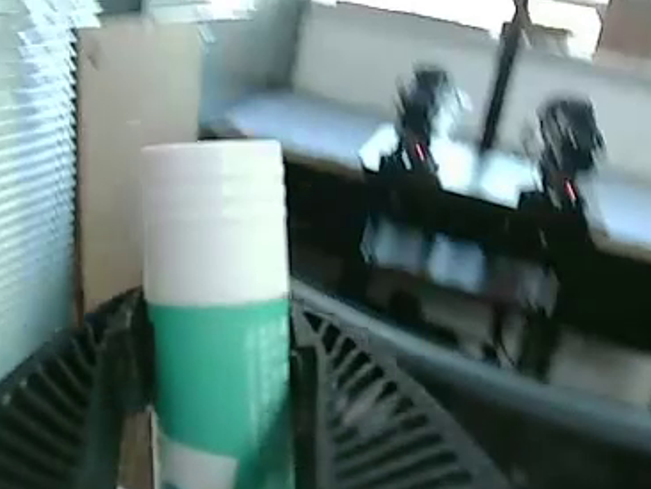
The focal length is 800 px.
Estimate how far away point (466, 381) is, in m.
0.530
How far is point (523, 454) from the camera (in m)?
0.578
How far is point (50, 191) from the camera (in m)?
1.225
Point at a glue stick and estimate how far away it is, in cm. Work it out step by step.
Location: (223, 361)
Edge pixels: (153, 379), (288, 375)
Apparent span = √((288 − 153)² + (379 − 375)²) = 135 px
Real span ≈ 2.1 cm
Distance = focal length × real span ÷ apparent span = 800 × 2.1 ÷ 135 = 12.4 cm
